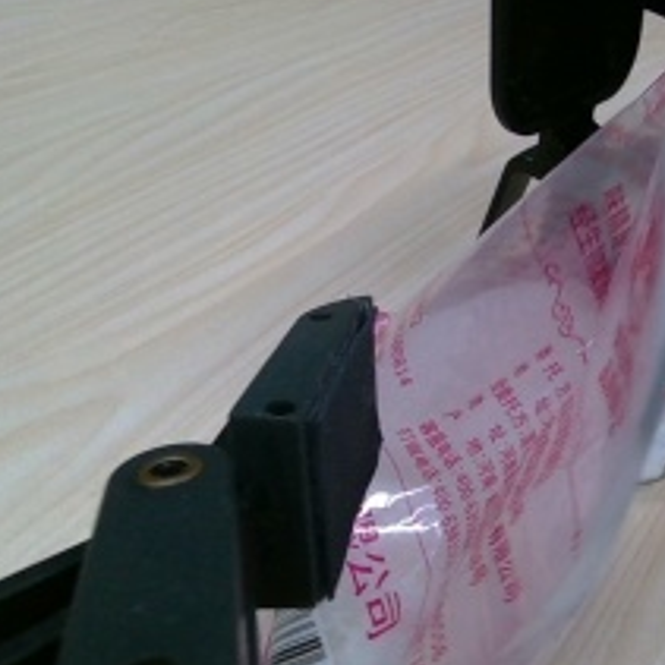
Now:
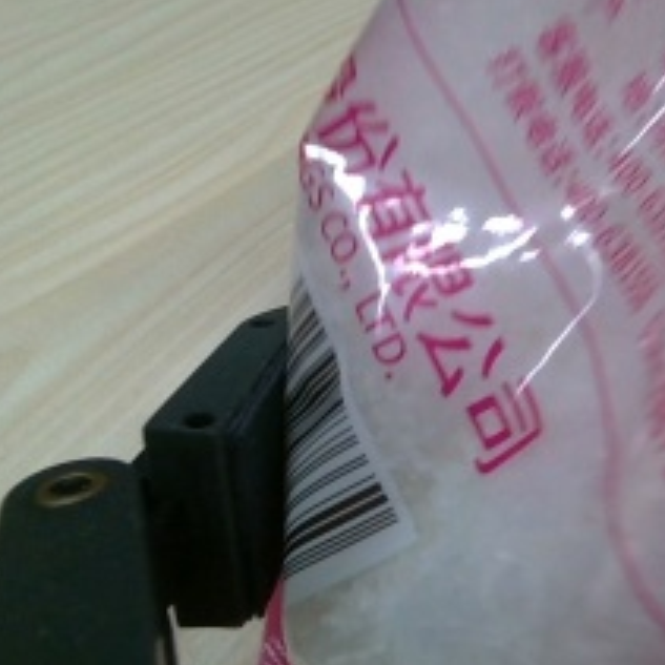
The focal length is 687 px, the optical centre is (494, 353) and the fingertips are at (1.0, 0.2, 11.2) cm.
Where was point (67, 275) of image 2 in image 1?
[152, 332]
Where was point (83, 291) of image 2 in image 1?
[165, 347]
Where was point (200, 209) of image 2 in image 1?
[266, 276]
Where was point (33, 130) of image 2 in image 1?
[128, 199]
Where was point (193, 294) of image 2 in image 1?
[258, 353]
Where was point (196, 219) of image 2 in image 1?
[263, 285]
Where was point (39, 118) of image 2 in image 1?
[133, 188]
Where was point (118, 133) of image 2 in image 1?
[199, 204]
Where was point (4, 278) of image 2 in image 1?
[100, 333]
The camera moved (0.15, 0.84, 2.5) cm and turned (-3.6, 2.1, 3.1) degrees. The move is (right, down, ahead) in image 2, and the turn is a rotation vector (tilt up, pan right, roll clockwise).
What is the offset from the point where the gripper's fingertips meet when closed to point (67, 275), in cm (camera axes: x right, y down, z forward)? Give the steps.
Same point in image 1: (152, 332)
Lens distortion: small
With the camera's turn undone = (152, 332) rotated by (3.6, -2.1, -3.1) degrees = (117, 308)
Shift in x = 117 - 67 = 50 px
Pixels from centre = 117 - 494 = -377 px
Depth = (focal length * move right - pixels from centre * move ahead) / shift = (687 * 0.15 - (-377) * 2.5) / 50 = (103.05 - (-942.5)) / 50 = 1045.55 / 50 = 20.9 cm
Right of the camera: about -13.2 cm
Down from the camera: about -2.4 cm
Offset = (right, down, depth) - fingertips = (-13.2, -2.4, 20.9) - (1.0, 0.2, 11.2) = (-14.2, -2.6, 9.7) cm
If I closed now, would that point be between the fingertips? no
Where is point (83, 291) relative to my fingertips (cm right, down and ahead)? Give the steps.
Same point in image 1: (165, 347)
Lens distortion: small
With the camera's turn undone = (165, 347) rotated by (3.6, -2.1, -3.1) degrees = (132, 322)
Shift in x = 132 - 83 = 49 px
Pixels from centre = 132 - 494 = -362 px
Depth = (focal length * move right - pixels from centre * move ahead) / shift = (687 * 0.15 - (-362) * 2.5) / 49 = (103.05 - (-905)) / 49 = 1008.05 / 49 = 20.6 cm
Right of the camera = (x - centre x) * depth / focal length = (83 - 494) * 20.6 / 687 = -12.3 cm
Down from the camera = (y - centre y) * depth / focal length = (291 - 353) * 20.6 / 687 = -1.9 cm
Offset = (right, down, depth) - fingertips = (-12.3, -1.9, 20.6) - (1.0, 0.2, 11.2) = (-13.3, -2.1, 9.4) cm
If I closed now, would that point be between the fingertips? no
